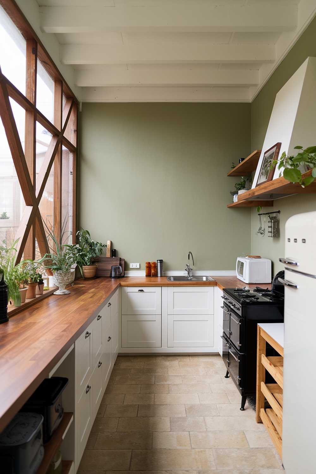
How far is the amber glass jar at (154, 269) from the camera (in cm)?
380.5
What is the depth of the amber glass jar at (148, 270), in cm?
379.1
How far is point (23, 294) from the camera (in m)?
2.121
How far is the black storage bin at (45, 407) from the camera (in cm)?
138.3
